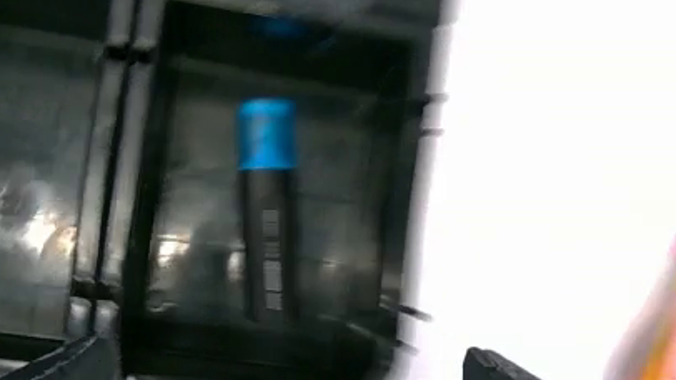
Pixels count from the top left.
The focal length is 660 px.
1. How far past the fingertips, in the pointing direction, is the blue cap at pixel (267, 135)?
17.3 cm forward.
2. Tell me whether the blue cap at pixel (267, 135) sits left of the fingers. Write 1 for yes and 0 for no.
1
